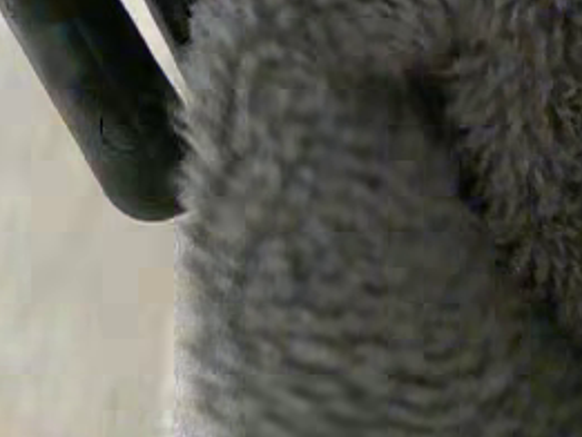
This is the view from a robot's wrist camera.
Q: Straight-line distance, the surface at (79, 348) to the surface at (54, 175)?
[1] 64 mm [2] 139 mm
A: 2
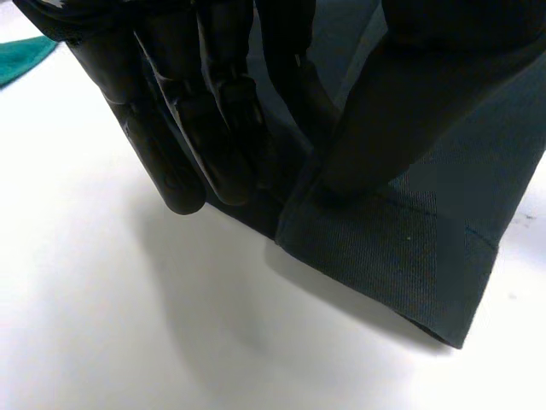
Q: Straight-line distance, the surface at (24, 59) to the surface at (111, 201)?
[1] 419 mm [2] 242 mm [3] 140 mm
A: 2
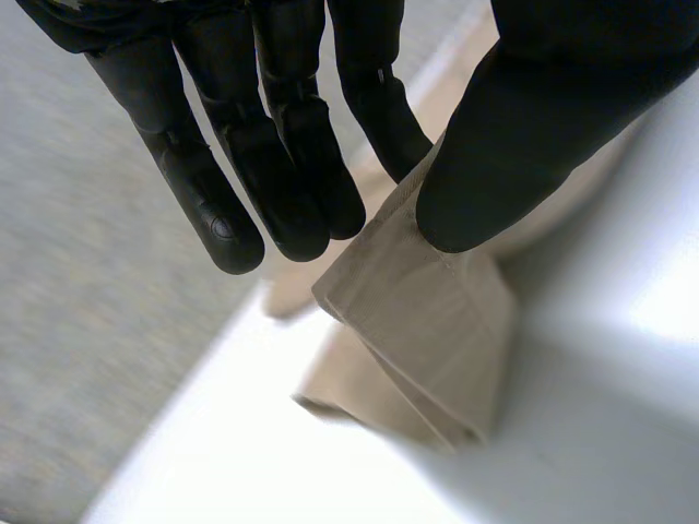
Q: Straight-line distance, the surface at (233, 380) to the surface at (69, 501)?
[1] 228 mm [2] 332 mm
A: 2
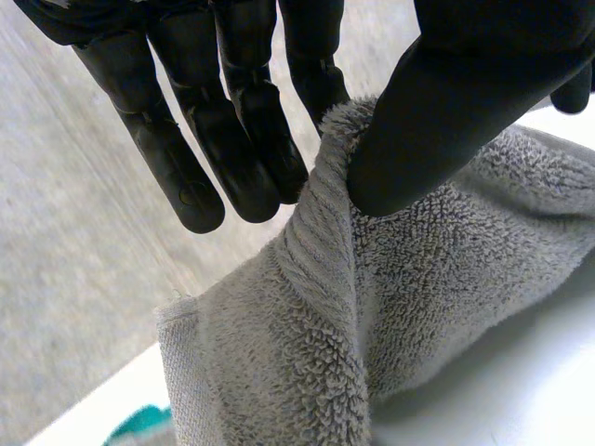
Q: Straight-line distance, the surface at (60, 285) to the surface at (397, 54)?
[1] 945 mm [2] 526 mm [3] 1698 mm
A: 1
